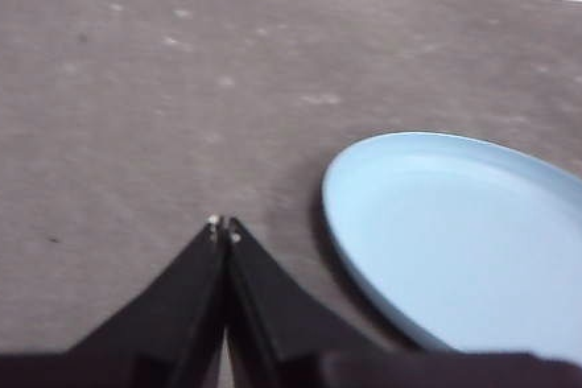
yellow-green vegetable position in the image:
not found
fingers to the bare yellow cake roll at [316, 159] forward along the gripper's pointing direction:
no bare yellow cake roll visible
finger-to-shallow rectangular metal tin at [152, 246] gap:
no shallow rectangular metal tin in view
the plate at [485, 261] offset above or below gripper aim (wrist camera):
down: 12 cm
